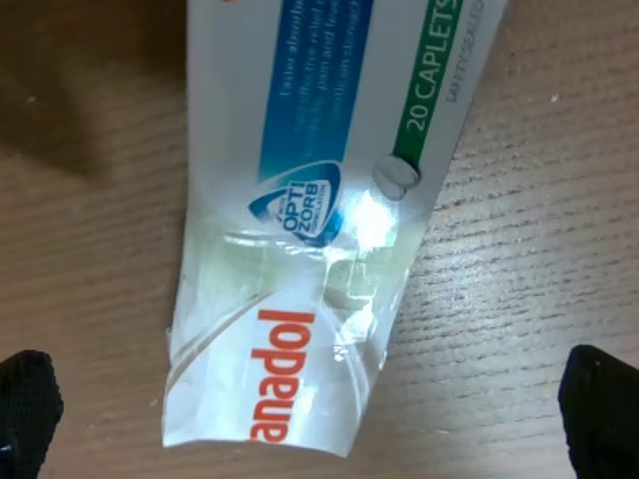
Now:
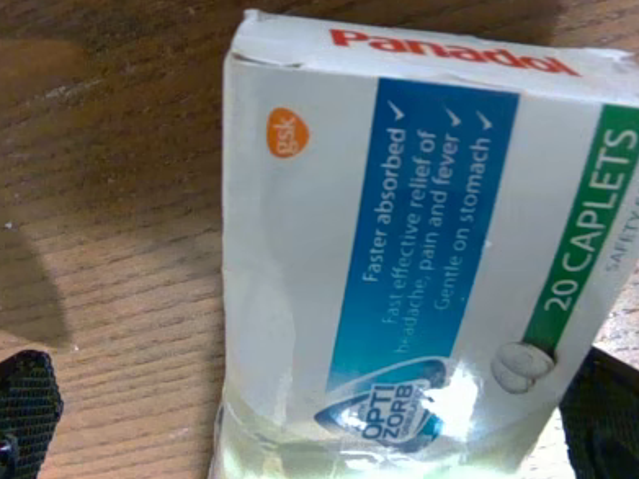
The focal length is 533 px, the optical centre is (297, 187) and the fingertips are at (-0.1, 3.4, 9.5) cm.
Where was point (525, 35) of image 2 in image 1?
out of view
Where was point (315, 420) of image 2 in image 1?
[248, 209]
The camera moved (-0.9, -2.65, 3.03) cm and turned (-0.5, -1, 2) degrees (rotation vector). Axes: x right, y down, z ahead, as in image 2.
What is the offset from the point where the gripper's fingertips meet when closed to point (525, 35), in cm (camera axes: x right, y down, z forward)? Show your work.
Same point in image 1: out of view, so can't triangulate
Estimated depth ≈ 8.0 cm
Right of the camera = (x - centre x) · depth / focal length = (525 - 297) · 8.0 / 533 = 3.4 cm
Down from the camera = (y - centre y) · depth / focal length = (35 - 187) · 8.0 / 533 = -2.3 cm
From the fingertips = (right, down, depth) - fingertips = (3.4, -2.3, 8.0) - (-0.1, 3.4, 9.5) = (3.5, -5.7, -1.5) cm
Between the fingers? no
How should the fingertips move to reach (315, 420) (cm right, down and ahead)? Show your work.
Same point in image 1: (248, 209)
Lens distortion: small
With the camera's turn undone = (248, 209) rotated by (0.5, 1, -2) degrees = (258, 206)
Disparity in y = 206 - 420 = -214 px
Pixels from centre = 206 - 187 = 19 px
Depth = (focal length · move down - pixels from centre · move ahead) / disparity = (533 · (-2.65) - 19 · 3.03) / (-214) = (-1412.45 - 57.57) / (-214) = -1470.02 / (-214) = 6.9 cm
Right of the camera = (x - centre x) · depth / focal length = (315 - 297) · 6.9 / 533 = 0.2 cm
Down from the camera = (y - centre y) · depth / focal length = (420 - 187) · 6.9 / 533 = 3.0 cm
From the fingertips = (right, down, depth) - fingertips = (0.2, 3.0, 6.9) - (-0.1, 3.4, 9.5) = (0.3, -0.4, -2.6) cm
Between the fingers? maybe
